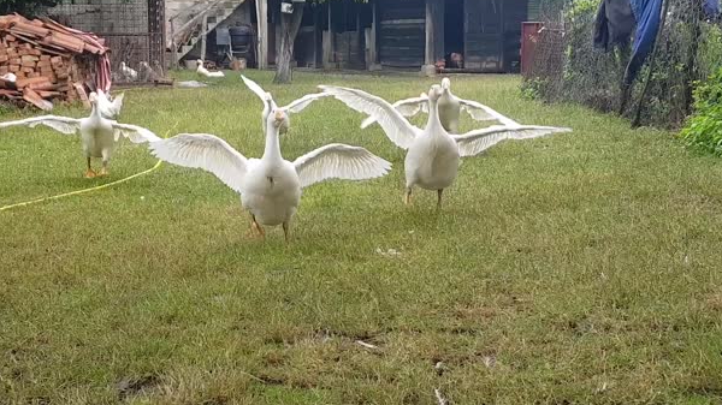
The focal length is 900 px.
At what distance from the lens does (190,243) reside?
668cm

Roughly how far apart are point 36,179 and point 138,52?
1475 cm

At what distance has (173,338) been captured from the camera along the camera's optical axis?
178 inches

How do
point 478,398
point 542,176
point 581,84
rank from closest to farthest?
1. point 478,398
2. point 542,176
3. point 581,84

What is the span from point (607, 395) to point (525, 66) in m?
19.8

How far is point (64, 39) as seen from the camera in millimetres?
17306

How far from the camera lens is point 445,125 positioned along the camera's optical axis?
33.7 ft

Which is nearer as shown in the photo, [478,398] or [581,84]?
[478,398]

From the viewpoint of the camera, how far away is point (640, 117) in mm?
12568

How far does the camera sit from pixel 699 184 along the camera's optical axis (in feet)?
26.0

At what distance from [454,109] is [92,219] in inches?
173

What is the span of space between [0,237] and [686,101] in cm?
864

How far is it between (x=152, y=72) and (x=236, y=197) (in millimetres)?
15783

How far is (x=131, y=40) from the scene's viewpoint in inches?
921

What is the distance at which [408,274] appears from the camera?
5544mm

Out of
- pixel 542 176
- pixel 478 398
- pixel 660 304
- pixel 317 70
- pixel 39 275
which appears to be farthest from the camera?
pixel 317 70

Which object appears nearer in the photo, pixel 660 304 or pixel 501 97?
pixel 660 304

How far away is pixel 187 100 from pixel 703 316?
14.9 meters

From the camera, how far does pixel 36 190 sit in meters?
8.90

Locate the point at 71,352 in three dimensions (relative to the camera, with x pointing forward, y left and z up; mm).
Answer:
(4357, 1403, -729)

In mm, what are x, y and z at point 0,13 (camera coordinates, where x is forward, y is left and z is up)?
(19851, 7968, 4177)

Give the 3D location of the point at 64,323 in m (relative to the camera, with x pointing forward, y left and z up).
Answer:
(4.81, 1.59, -0.65)

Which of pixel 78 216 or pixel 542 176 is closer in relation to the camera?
pixel 78 216
